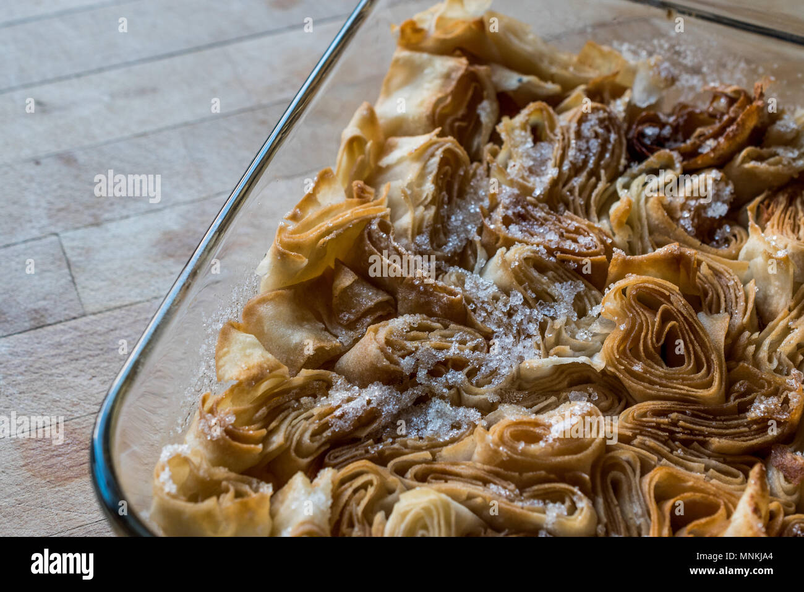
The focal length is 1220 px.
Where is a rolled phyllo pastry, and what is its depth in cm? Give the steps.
Pixel: (503, 497)
Endpoints: (390, 463), (595, 524)
Size in pixels = sqrt((595 - 390)^2 + (524 - 463)^2) = 214 px
True size: about 6.0 cm
Distance from the camera = focal length * true size / size in pixels = 1220 * 6.0 / 214 = 34.2 cm
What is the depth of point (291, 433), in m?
0.356
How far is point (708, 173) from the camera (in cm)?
44.1
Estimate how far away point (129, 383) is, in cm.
34.7
